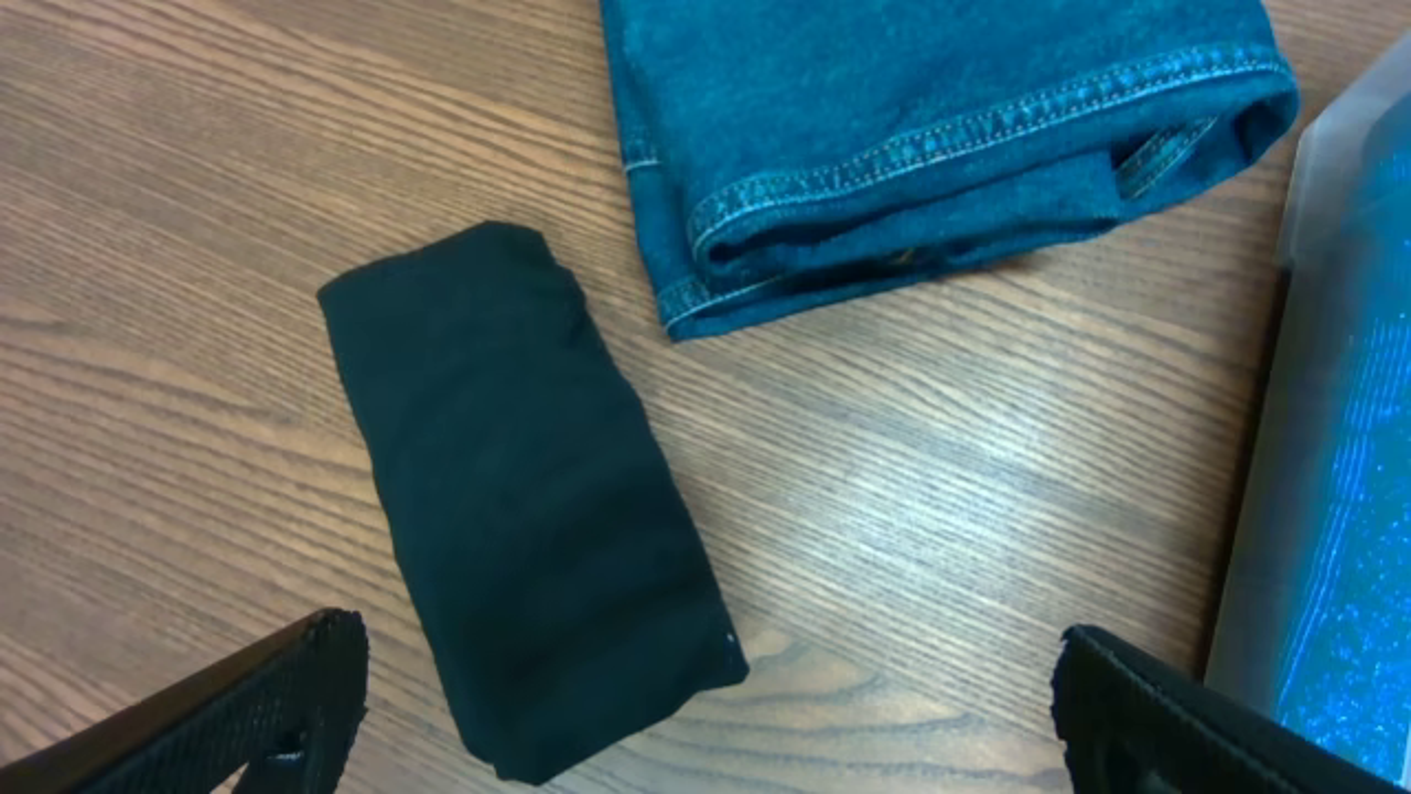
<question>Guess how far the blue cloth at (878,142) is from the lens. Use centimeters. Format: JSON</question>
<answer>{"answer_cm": 22.2}</answer>
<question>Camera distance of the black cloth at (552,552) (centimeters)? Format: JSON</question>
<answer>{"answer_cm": 24.0}</answer>
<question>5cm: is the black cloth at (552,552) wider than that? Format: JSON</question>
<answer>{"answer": true}</answer>
